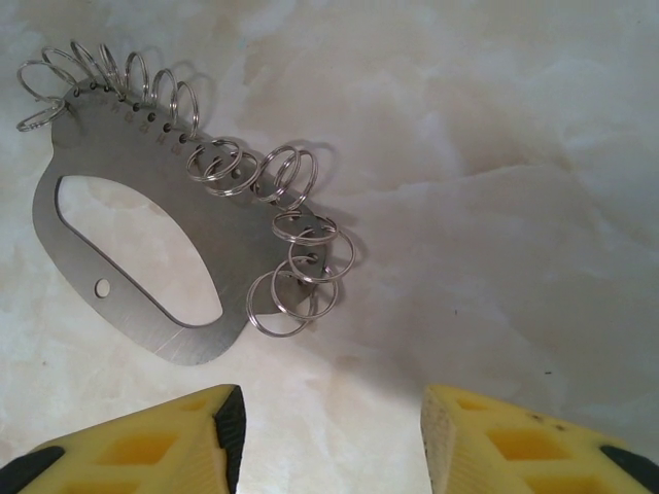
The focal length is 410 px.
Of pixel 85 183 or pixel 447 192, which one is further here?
pixel 85 183

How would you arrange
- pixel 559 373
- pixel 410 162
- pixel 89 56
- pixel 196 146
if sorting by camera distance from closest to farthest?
pixel 559 373, pixel 410 162, pixel 196 146, pixel 89 56

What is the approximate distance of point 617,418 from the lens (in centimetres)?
11.4

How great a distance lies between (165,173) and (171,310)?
0.186ft

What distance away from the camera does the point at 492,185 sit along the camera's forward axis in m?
0.13

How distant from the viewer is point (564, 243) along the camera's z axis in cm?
12.4

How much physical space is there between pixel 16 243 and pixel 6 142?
0.05m

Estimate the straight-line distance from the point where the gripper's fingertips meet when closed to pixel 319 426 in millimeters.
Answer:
48

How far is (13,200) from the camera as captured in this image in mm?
189

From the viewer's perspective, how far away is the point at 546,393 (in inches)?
4.70

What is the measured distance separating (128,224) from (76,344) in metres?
0.05

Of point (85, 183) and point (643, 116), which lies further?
point (85, 183)

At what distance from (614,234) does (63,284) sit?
0.21m

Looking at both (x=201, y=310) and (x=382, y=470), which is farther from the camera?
(x=201, y=310)

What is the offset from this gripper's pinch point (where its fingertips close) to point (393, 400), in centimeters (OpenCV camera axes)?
(2.0, 1.3, 3.7)

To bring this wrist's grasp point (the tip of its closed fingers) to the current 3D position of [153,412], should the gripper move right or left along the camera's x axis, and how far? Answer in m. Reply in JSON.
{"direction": "left", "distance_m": 0.034}

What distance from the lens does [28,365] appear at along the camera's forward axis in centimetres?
17.1

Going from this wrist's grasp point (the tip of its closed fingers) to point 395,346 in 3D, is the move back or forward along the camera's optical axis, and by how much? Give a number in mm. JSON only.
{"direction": "forward", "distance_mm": 40}

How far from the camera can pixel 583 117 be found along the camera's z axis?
12.8 cm

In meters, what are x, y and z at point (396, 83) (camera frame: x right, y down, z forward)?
(0.024, -0.061, 0.147)

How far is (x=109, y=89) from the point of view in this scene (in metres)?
0.18

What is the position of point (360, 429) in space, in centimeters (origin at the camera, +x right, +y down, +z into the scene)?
(1.0, 5.8, 13.2)

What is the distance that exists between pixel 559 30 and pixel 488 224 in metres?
0.07

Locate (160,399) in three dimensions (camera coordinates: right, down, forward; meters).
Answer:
(-0.064, 0.056, 0.152)

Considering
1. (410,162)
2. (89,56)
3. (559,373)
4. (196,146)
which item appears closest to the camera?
(559,373)

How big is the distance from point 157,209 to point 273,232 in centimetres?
5.4

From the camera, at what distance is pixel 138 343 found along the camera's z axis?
0.521 ft
